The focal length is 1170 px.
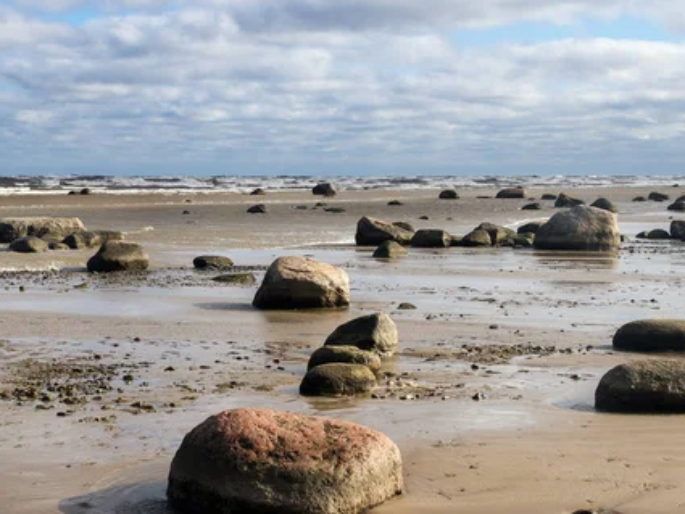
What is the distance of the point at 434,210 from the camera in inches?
1982

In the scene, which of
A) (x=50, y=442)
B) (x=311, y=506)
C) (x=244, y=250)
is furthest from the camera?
(x=244, y=250)

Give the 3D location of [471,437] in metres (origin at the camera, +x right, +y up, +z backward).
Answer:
(0.88, -1.23, -7.99)

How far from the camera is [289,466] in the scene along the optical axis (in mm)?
6087

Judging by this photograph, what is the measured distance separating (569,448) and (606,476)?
704mm

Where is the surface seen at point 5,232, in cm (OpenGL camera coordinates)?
(-801, 58, -2751)

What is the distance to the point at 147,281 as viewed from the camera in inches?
758

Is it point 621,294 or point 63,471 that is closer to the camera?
point 63,471

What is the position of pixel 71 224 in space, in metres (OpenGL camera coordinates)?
(-6.84, 0.82, -29.31)

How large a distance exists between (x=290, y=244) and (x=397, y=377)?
18926 mm

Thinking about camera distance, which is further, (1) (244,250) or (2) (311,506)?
(1) (244,250)

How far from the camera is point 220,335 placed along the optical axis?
42.9 ft

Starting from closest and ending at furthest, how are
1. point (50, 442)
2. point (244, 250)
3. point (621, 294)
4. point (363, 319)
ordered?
point (50, 442) < point (363, 319) < point (621, 294) < point (244, 250)

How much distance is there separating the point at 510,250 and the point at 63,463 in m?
20.8

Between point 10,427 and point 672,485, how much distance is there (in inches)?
176

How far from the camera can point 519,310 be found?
15458 mm

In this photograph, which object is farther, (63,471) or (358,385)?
(358,385)

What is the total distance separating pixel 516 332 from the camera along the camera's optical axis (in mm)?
13292

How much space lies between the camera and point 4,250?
83.0 ft

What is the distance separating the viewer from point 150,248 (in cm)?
2624

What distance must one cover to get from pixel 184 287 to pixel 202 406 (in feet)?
30.7

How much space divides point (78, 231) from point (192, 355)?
16503 mm

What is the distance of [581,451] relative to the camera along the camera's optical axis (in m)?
7.63
